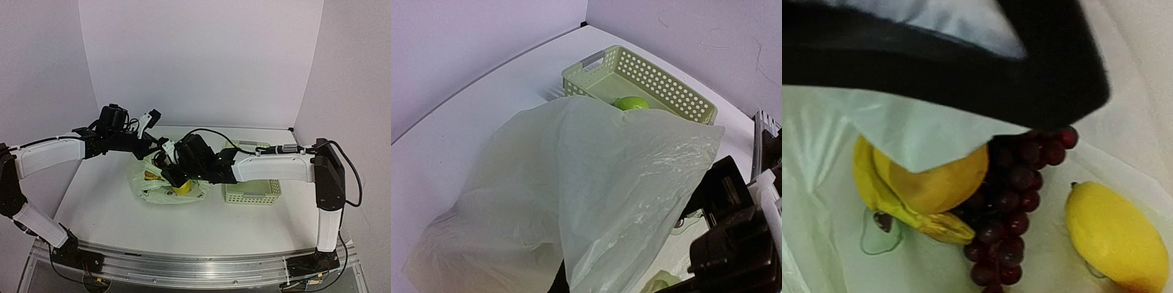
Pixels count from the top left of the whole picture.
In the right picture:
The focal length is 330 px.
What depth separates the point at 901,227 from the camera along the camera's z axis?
0.259 m

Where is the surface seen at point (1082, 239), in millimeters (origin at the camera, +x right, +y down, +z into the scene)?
(87, 73, 254)

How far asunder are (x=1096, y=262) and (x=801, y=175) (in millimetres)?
271

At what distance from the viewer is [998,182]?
25.6 cm

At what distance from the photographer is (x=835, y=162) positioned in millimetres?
283

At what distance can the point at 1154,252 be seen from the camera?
0.801 ft

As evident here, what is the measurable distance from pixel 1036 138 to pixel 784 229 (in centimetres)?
22.5

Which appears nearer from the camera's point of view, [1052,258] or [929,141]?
[929,141]

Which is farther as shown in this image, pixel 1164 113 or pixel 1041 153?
pixel 1164 113

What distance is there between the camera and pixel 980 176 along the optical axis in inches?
8.36

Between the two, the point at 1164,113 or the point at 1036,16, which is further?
the point at 1164,113

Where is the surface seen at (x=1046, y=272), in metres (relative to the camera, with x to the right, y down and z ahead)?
(0.060, 0.104, 0.262)

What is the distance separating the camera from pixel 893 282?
23.5 centimetres

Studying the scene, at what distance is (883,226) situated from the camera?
0.256 m

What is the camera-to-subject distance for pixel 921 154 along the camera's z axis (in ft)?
0.278

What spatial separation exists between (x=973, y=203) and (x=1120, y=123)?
232 millimetres

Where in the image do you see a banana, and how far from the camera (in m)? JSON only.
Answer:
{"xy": [880, 194], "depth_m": 0.223}

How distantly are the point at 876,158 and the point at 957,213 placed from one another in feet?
0.247
